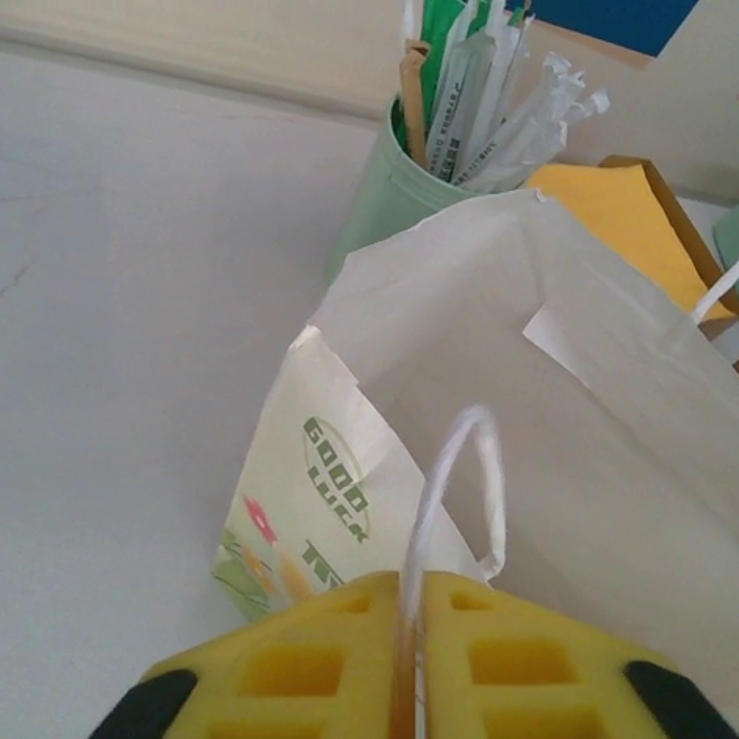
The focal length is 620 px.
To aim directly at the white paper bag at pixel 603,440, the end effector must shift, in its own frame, down.
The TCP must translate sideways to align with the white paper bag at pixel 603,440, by 8.0 cm to the right.
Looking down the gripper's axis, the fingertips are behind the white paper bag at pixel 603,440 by 14.4 cm.
